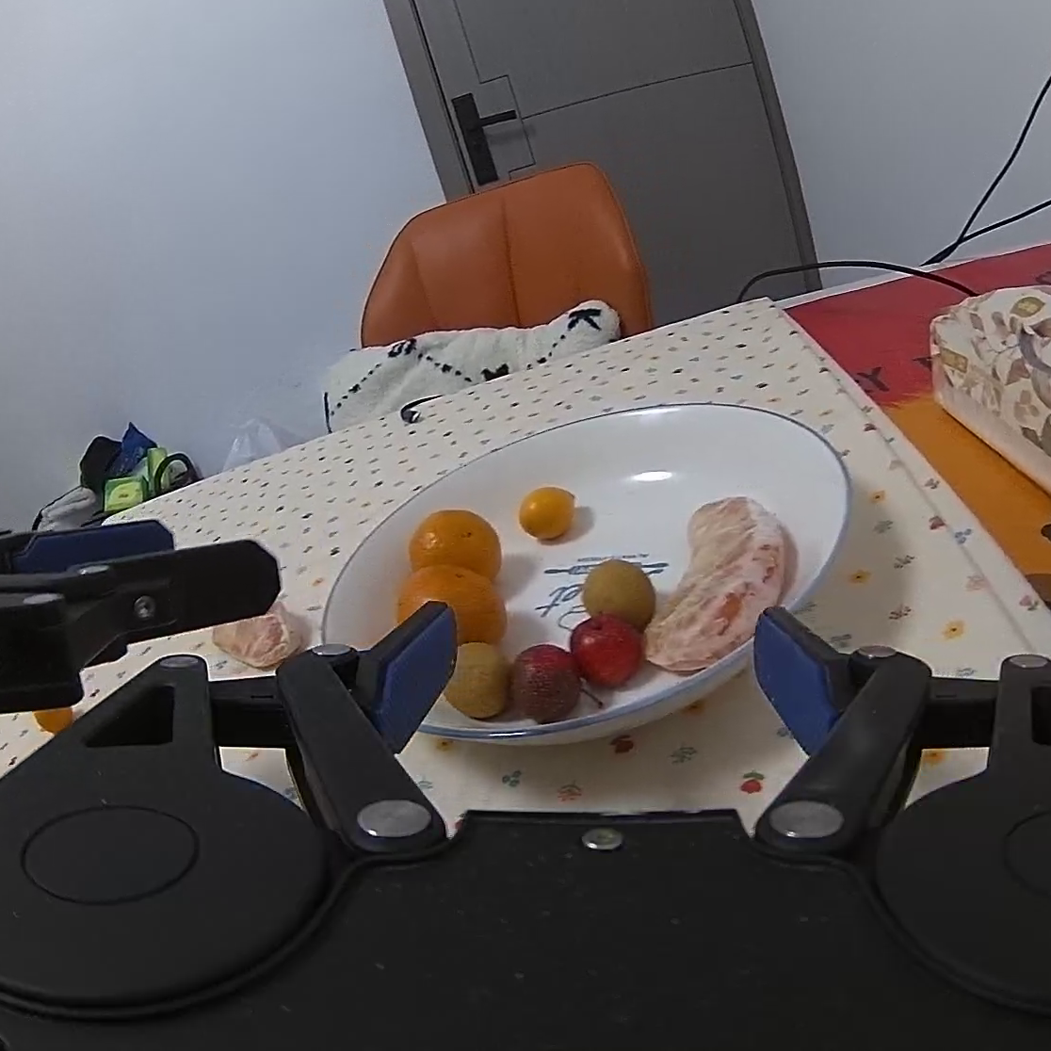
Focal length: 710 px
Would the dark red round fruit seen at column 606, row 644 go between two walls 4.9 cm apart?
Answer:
Yep.
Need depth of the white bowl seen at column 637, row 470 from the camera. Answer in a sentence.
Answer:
It's 33.9 cm away.
